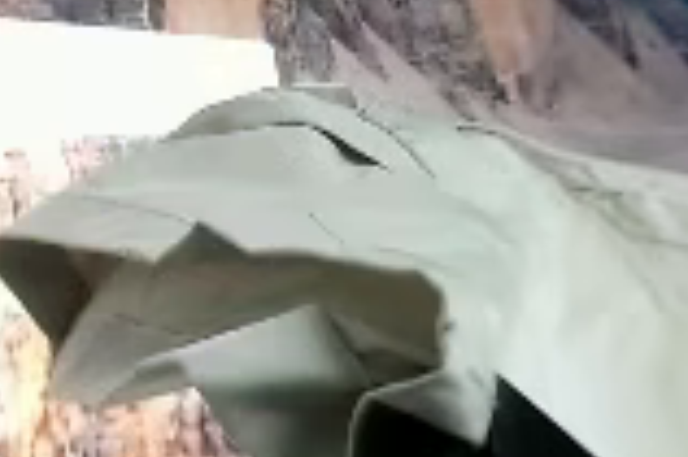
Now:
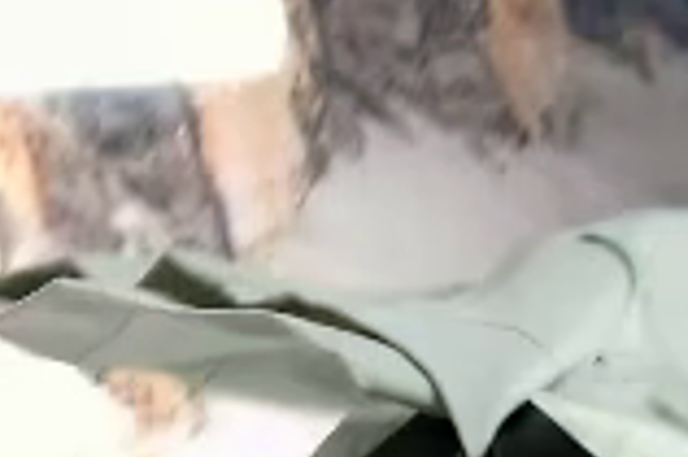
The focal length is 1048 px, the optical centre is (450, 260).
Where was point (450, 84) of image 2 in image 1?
[428, 28]
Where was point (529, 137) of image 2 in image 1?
[504, 95]
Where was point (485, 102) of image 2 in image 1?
[462, 52]
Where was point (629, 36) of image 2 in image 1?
[619, 20]
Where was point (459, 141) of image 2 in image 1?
[432, 84]
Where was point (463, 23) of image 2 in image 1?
out of view
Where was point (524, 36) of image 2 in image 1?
out of view
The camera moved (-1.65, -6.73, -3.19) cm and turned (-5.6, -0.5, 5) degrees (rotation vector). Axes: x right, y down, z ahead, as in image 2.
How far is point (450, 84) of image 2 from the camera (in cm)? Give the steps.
Same point in image 1: (428, 28)
Lens distortion: small
Corrected for the turn = (428, 28) rotated by (5.6, 0.5, -5) degrees = (411, -79)
Disparity in y = -79 − 84 = -163 px
Pixels from centre = -79 − 260 = -339 px
Depth = (focal length × move down − pixels from centre × move ahead) / disparity = (1048 × (-6.73) − (-339) × (-3.19)) / (-163) = (-7053.04 − 1081.41) / (-163) = -8134.45 / (-163) = 49.9 cm
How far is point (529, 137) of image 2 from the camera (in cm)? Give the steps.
Same point in image 1: (504, 95)
Lens distortion: small
Corrected for the turn = (504, 95) rotated by (5.6, 0.5, -5) degrees = (495, -17)
Disparity in y = -17 − 137 = -154 px
Pixels from centre = -17 − 260 = -277 px
Depth = (focal length × move down − pixels from centre × move ahead) / disparity = (1048 × (-6.73) − (-277) × (-3.19)) / (-154) = (-7053.04 − 883.63) / (-154) = -7936.67 / (-154) = 51.5 cm
